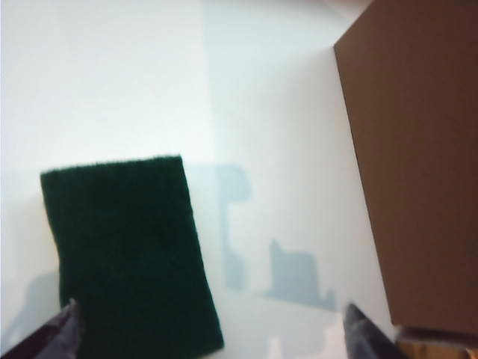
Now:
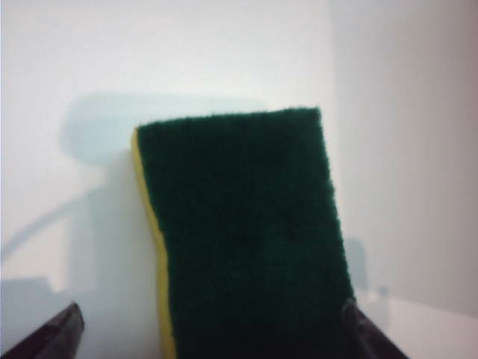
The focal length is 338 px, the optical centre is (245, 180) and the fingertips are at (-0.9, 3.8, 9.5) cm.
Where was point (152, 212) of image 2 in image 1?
[51, 231]
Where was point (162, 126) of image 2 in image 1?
[58, 173]
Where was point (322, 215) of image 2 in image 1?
[185, 229]
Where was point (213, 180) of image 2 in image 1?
[97, 208]
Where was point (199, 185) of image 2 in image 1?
[86, 211]
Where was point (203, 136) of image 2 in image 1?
[88, 178]
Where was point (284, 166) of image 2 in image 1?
[154, 196]
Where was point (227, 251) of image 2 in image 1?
[108, 257]
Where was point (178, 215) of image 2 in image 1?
[69, 232]
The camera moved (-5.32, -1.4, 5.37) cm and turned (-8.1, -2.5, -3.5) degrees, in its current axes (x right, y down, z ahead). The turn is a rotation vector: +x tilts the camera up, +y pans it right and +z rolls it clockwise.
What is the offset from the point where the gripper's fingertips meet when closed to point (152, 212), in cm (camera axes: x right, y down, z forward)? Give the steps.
Same point in image 1: (51, 231)
Lens distortion: small
Corrected for the turn = (51, 231) rotated by (8.1, 2.5, 3.5) degrees = (70, 171)
Parallax in x = 70 - 152 = -82 px
Pixels from centre = 70 - 245 = -175 px
Depth = (focal length * move right - pixels from centre * move ahead) / parallax = (338 * (-5.32) - (-175) * 5.37) / (-82) = (-1798.16 - (-939.75)) / (-82) = -858.41 / (-82) = 10.5 cm
Right of the camera = (x - centre x) * depth / focal length = (152 - 245) * 10.5 / 338 = -2.9 cm
Down from the camera = (y - centre y) * depth / focal length = (212 - 180) * 10.5 / 338 = 1.0 cm
Offset = (right, down, depth) - fingertips = (-2.9, 1.0, 10.5) - (-0.9, 3.8, 9.5) = (-2.0, -2.8, 1.0) cm
Is that point where the fingertips would close? no
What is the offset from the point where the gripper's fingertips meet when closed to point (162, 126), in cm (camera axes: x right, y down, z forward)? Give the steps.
Same point in image 1: (58, 173)
Lens distortion: small
Corrected for the turn = (58, 173) rotated by (8.1, 2.5, 3.5) degrees = (76, 115)
Parallax in x = 76 - 162 = -86 px
Pixels from centre = 76 - 245 = -169 px
Depth = (focal length * move right - pixels from centre * move ahead) / parallax = (338 * (-5.32) - (-169) * 5.37) / (-86) = (-1798.16 - (-907.53)) / (-86) = -890.63 / (-86) = 10.4 cm
Right of the camera = (x - centre x) * depth / focal length = (162 - 245) * 10.4 / 338 = -2.6 cm
Down from the camera = (y - centre y) * depth / focal length = (126 - 180) * 10.4 / 338 = -1.7 cm
Offset = (right, down, depth) - fingertips = (-2.6, -1.7, 10.4) - (-0.9, 3.8, 9.5) = (-1.7, -5.5, 0.9) cm
Is that point where the fingertips would close? no
